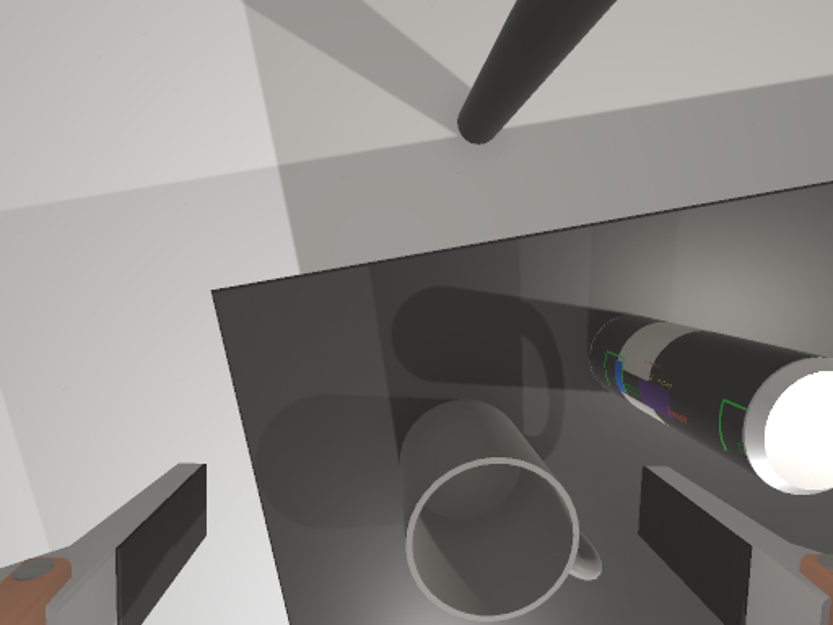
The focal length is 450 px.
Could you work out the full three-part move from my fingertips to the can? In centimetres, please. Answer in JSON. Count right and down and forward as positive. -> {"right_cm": 12.1, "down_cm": -0.9, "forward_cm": 5.8}
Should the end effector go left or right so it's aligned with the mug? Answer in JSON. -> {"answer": "right"}
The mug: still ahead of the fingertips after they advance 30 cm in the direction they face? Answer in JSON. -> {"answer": false}
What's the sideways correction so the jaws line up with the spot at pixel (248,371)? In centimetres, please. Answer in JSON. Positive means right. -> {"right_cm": -10.0}
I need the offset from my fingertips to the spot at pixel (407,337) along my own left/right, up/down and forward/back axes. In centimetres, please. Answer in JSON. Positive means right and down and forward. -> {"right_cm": 0.0, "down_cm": -1.8, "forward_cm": 17.4}
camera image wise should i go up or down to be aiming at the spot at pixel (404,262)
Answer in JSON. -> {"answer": "up"}
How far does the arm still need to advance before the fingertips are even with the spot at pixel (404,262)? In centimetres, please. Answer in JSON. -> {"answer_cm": 17.1}
